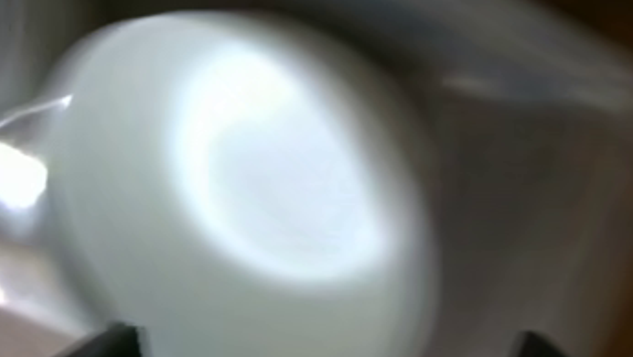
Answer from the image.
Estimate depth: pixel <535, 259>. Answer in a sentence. Seen from the camera, pixel <535, 259> lies at a depth of 25.2 cm.
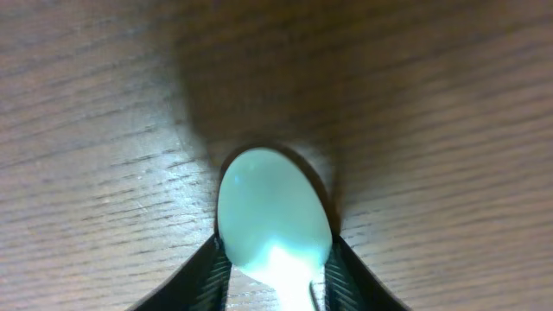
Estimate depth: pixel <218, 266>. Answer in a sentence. Seen from the camera, pixel <218, 266> lies at a depth of 7.5 cm.
